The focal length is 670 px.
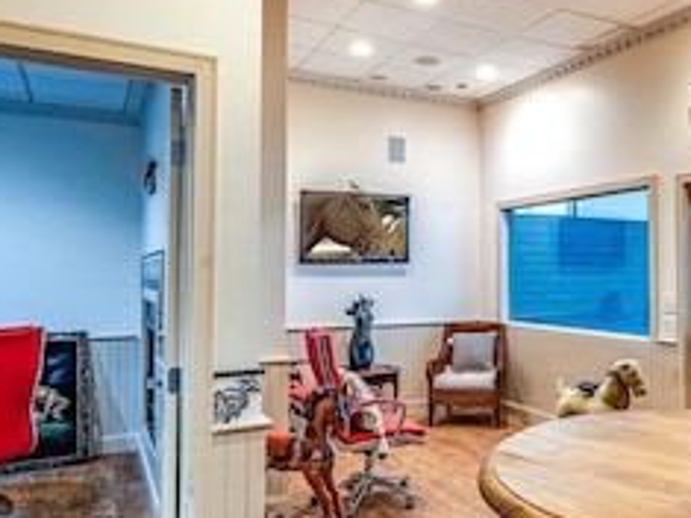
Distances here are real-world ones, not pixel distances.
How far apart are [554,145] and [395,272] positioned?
6.03 ft

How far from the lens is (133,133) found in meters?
6.09

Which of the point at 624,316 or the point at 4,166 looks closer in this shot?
the point at 624,316

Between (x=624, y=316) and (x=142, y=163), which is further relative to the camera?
(x=142, y=163)

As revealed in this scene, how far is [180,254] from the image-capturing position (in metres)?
2.34

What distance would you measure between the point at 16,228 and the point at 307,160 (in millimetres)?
2220

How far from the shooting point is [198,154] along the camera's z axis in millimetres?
2183

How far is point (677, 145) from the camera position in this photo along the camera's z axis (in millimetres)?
4128

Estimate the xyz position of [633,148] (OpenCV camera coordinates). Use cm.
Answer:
(212, -81, 451)

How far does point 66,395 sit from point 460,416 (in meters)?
3.07

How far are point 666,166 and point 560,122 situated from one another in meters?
1.27

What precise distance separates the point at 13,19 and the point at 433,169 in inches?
182

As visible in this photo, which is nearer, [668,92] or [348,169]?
[668,92]

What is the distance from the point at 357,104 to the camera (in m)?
6.13

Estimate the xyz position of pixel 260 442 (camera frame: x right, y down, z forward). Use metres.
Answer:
(-0.23, 0.58, 2.24)

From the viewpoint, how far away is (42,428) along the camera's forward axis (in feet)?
17.7

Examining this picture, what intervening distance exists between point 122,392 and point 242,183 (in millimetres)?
4045

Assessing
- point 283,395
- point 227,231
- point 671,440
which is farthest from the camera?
point 283,395

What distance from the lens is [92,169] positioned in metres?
6.02

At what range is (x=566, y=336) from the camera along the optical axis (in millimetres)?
5244

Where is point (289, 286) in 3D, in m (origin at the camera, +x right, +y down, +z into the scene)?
(-0.36, 0.23, 5.90)

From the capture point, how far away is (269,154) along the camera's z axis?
4.01 m

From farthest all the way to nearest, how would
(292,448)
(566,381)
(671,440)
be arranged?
1. (566,381)
2. (292,448)
3. (671,440)
